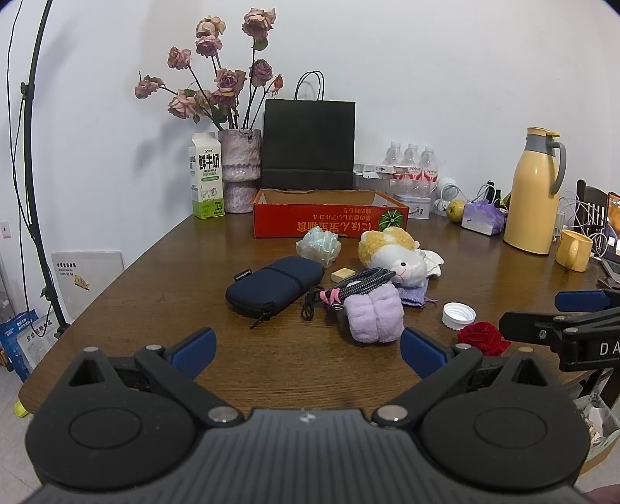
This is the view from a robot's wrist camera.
**Question:** nearer the camera? the spot at pixel <259, 297> or the spot at pixel <314, 277>
**Answer:** the spot at pixel <259, 297>

**Question:** The spot at pixel <291, 239> — depth, in inches?
**Answer:** roughly 22.9 inches

**Question:** Does the spot at pixel <343, 249> or the spot at pixel <241, 368> sit farther from the camera?
**Answer:** the spot at pixel <343, 249>

